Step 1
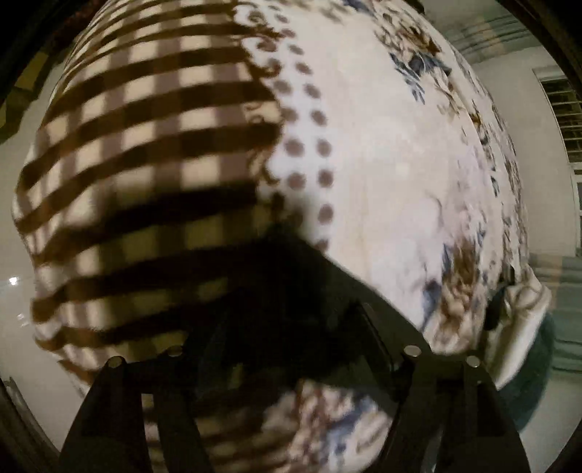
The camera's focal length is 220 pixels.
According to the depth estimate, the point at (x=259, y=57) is 10.1 centimeters from the camera.
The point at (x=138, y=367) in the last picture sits 6.2 centimeters from the camera.
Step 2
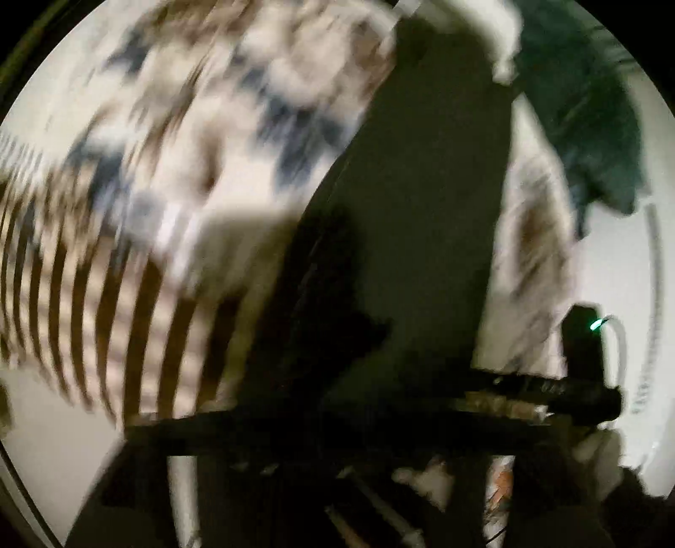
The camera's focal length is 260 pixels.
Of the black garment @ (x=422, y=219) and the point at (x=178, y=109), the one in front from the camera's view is the point at (x=178, y=109).
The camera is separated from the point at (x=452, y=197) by 27.2 centimeters.
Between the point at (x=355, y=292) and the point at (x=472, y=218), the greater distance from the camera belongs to the point at (x=472, y=218).
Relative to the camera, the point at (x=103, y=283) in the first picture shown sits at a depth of 7.9 centimeters.
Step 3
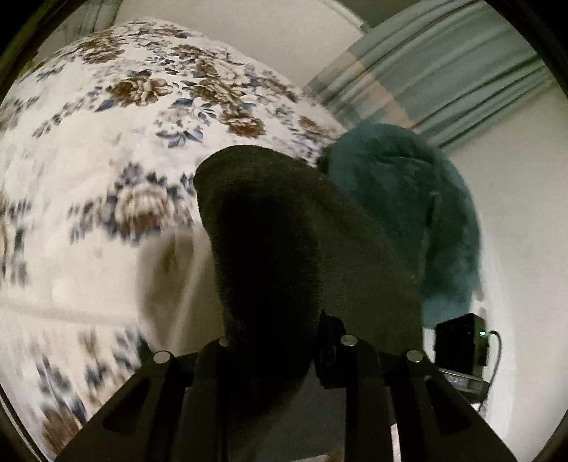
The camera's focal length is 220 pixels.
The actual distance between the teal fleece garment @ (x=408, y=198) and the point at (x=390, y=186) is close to 7.8 centimeters.
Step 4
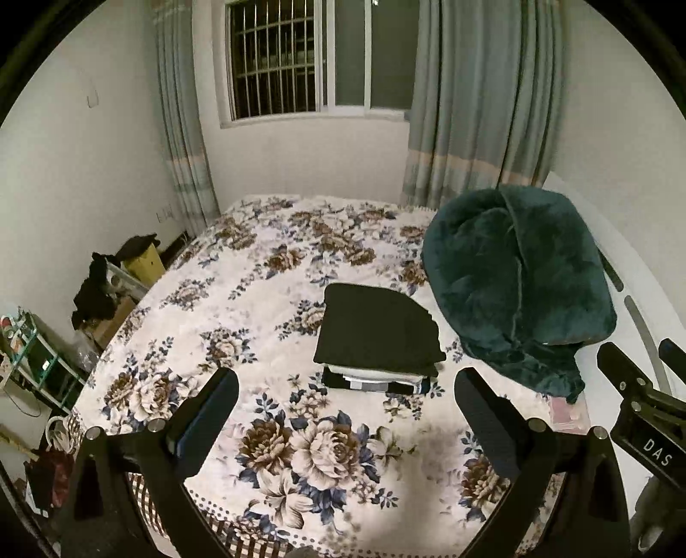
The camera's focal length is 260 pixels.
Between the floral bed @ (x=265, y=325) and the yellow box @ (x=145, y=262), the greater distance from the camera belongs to the yellow box.
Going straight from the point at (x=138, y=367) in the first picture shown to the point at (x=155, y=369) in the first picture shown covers 0.8 centimeters.
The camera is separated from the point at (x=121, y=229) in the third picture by 28.0 centimeters.
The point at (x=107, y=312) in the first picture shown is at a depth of 8.0 centimeters.
